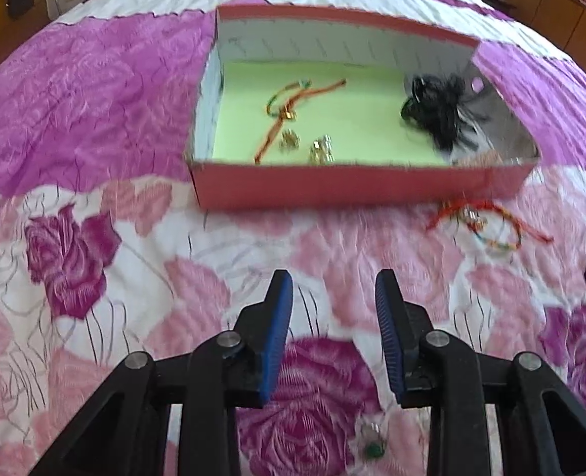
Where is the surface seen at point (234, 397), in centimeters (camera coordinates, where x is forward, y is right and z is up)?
(6.9, -1.5, -3.9)

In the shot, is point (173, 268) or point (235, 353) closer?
point (235, 353)

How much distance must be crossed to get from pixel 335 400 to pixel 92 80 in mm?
364

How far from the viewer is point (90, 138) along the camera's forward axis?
22.5cm

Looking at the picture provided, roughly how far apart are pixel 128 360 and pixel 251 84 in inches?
10.74

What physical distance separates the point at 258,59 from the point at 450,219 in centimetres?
22.8

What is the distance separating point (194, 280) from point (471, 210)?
20.8cm

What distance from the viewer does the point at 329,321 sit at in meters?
0.171

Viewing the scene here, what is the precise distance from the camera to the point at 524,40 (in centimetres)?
59.2

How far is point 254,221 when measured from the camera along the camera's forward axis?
201 mm

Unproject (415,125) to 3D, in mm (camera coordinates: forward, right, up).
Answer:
(266, 115, 107)

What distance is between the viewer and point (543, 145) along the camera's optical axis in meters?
0.265

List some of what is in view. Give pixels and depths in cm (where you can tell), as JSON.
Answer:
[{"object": "red cord bracelet", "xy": [288, 113]}, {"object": "multicoloured cord bracelet", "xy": [488, 226]}, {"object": "red box", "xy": [336, 188], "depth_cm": 19.1}]

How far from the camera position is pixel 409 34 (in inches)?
9.41

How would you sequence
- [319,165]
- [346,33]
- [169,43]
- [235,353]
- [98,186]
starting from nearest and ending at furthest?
[235,353] < [319,165] < [98,186] < [346,33] < [169,43]

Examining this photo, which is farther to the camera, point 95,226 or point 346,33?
point 346,33

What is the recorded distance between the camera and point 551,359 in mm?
148

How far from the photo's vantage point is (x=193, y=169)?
0.170 m
